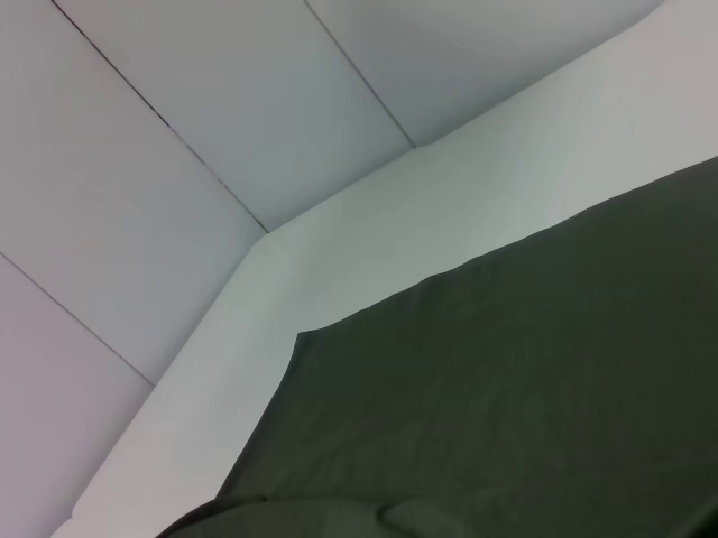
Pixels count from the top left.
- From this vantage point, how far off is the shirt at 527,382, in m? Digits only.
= 0.460
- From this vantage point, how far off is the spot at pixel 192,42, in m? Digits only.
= 1.000
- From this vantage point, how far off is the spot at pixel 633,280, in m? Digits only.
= 0.463
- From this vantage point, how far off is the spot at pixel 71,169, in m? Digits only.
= 1.013
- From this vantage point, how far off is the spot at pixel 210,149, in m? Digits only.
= 1.148
